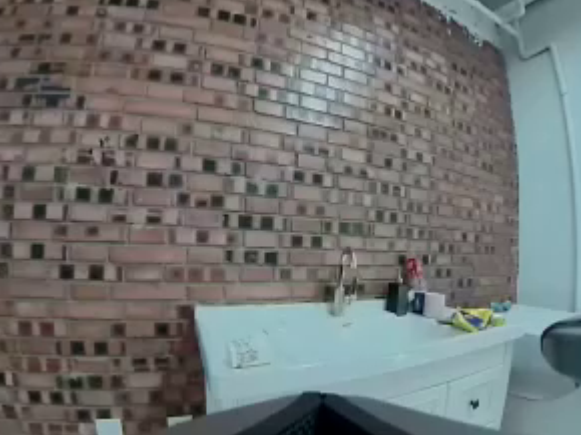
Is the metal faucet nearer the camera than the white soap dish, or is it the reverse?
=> The white soap dish
